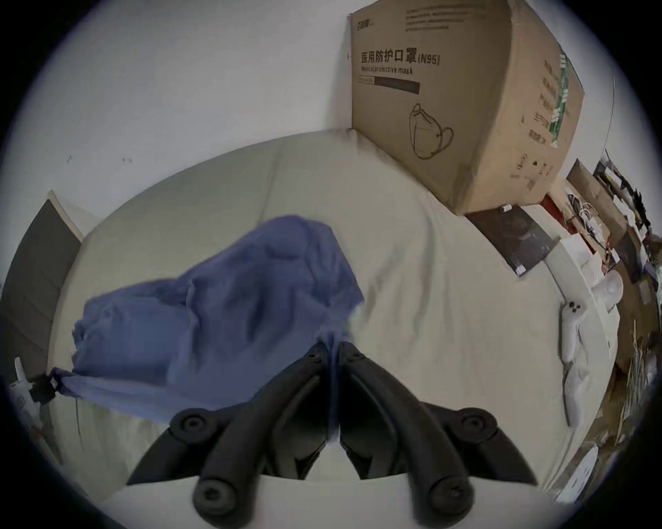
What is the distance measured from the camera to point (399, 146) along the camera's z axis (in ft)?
1.42

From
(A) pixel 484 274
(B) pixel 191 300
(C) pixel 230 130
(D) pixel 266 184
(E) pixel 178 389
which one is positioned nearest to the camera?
(E) pixel 178 389

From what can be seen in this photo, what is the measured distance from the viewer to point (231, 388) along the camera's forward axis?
157 mm

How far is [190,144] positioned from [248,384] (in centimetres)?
79.7

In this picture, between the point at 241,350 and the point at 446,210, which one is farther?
the point at 446,210

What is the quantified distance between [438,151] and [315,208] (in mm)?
277

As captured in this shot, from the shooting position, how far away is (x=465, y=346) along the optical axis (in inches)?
7.26

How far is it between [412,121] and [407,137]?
47mm

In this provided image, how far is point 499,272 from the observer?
24.2 cm

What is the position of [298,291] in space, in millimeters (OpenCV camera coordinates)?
(-37, 31, 223)

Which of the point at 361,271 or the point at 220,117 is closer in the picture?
the point at 361,271

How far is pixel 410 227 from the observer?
0.982 feet

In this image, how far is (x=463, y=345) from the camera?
0.609 feet

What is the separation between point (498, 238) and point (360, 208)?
278 mm

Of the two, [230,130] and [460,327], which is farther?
[230,130]

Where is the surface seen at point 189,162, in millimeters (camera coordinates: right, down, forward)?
(-548, -397, 561)

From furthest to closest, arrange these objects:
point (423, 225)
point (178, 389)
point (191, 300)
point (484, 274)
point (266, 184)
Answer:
point (266, 184)
point (423, 225)
point (484, 274)
point (191, 300)
point (178, 389)

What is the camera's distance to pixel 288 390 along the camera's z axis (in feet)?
0.21

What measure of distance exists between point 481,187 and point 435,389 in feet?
1.14

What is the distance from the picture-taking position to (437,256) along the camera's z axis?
26.4 centimetres

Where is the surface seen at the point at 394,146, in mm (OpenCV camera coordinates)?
(172, -321, 453)

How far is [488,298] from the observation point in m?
0.22

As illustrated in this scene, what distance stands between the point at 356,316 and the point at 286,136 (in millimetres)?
681
